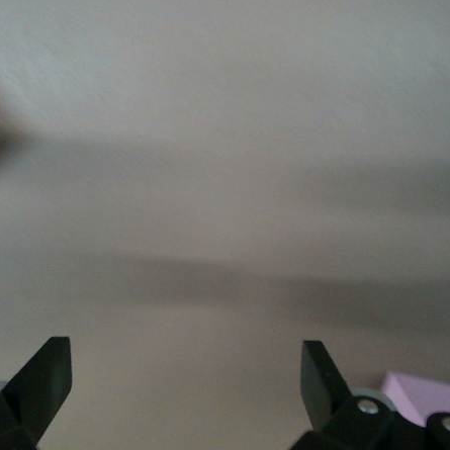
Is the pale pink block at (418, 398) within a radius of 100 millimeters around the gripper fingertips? no
